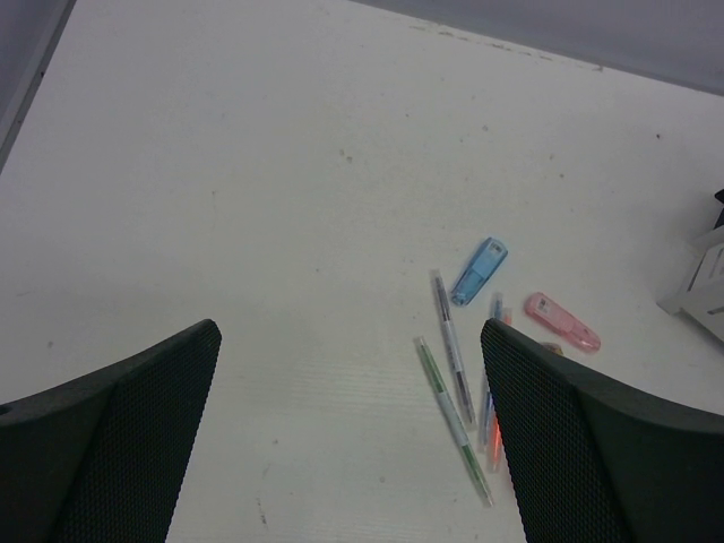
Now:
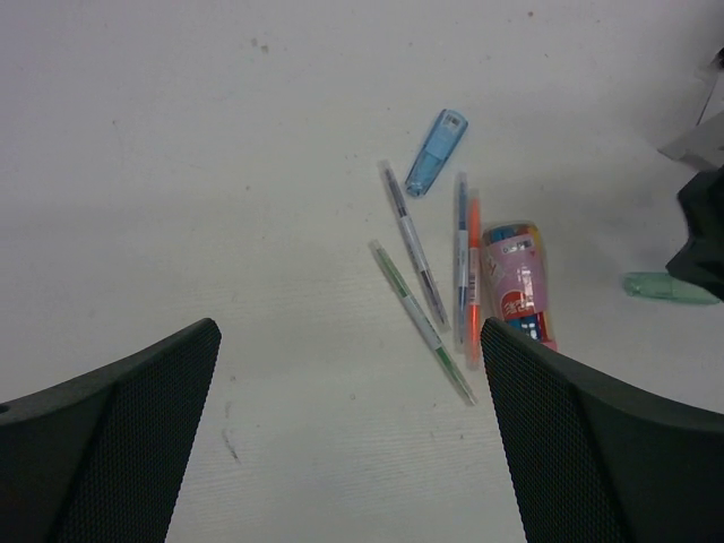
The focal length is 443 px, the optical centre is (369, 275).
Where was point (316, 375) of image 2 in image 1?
[352, 452]
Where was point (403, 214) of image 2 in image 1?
[447, 318]
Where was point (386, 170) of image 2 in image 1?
[436, 278]
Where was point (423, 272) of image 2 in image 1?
[459, 372]
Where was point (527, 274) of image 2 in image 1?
hidden
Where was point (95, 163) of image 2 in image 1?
[190, 223]
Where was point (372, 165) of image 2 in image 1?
[425, 272]
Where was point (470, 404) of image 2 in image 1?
[487, 505]
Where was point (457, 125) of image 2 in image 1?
[499, 252]
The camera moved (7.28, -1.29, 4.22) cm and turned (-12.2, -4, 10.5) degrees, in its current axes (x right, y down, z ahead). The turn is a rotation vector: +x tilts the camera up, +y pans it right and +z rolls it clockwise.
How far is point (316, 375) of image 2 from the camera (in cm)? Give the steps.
In image 1: (352, 452)
Lens distortion: small
Without the rotation = (352, 452) rotated by (12.2, 4, -10.5) degrees = (405, 348)
Parallax in x = 405 - 316 = 89 px
Pixels from centre = 405 - 369 = 36 px
Depth = (focal length * move right - pixels from centre * move ahead) / parallax = (443 * 7.28 - 36 * 4.22) / 89 = (3225.04 - 151.92) / 89 = 3073.12 / 89 = 34.5 cm
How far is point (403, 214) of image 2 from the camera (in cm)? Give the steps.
In image 1: (447, 318)
Lens distortion: small
Without the rotation = (447, 318) rotated by (12.2, 4, -10.5) degrees = (478, 206)
Parallax in x = 478 - 403 = 75 px
Pixels from centre = 478 - 369 = 109 px
Depth = (focal length * move right - pixels from centre * move ahead) / parallax = (443 * 7.28 - 109 * 4.22) / 75 = (3225.04 - 459.98) / 75 = 2765.06 / 75 = 36.9 cm
